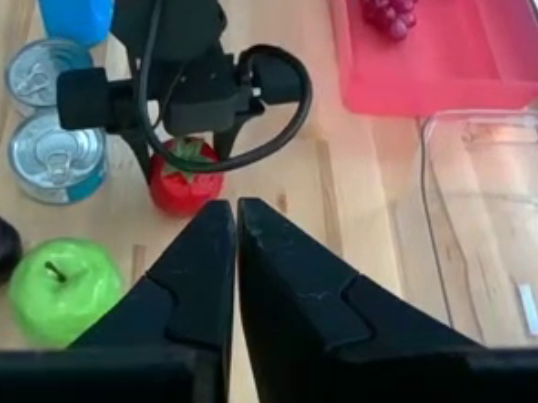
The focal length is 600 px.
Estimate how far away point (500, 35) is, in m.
0.627
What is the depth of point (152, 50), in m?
0.335
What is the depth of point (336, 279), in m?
0.074
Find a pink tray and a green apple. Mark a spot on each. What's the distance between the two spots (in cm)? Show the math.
Pink tray: pixel (473, 61), depth ≈ 62.3 cm
Green apple: pixel (68, 279), depth ≈ 40.8 cm
Difference across the image ≈ 42.1 cm
Depth difference = 62.3 − 40.8 = 21.5 cm
Distance = √(difference across the image² + depth difference²) = √(42.1² + 21.5²) = 47.3 cm
